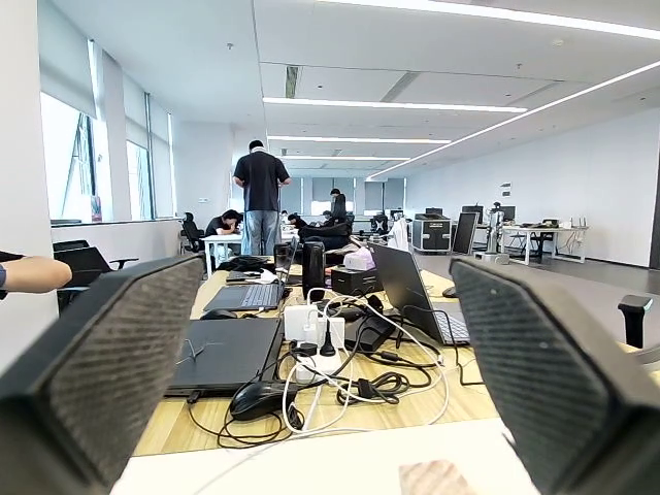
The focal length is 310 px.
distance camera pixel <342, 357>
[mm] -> 663
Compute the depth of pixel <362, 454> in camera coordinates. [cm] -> 42.9
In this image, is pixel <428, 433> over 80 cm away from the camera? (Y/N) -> N
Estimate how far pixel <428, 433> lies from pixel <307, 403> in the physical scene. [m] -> 0.201
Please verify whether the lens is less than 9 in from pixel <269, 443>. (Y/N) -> N
